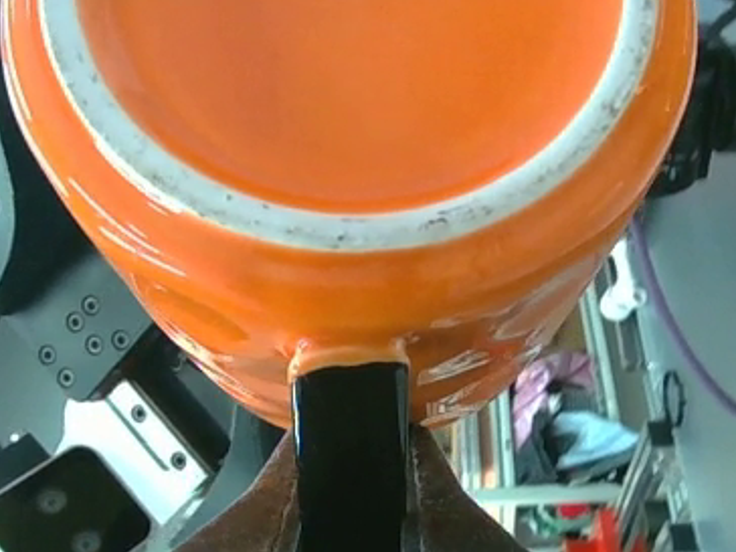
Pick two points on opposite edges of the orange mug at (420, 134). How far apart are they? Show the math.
Physical span ≈ 7.1 cm
Edges: (27, 134), (672, 134)
Span in pixels = 672 - 27 = 645 px
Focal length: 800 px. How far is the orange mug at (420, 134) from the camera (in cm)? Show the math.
Depth = focal length × physical span / span in pixels = 800 × 7.1 / 645 = 8.8 cm
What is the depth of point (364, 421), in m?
0.098
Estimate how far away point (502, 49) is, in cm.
8.7
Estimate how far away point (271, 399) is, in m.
0.122
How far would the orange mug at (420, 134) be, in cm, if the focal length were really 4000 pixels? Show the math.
Depth = focal length × physical span / span in pixels = 4000 × 7.1 / 645 = 44.0 cm
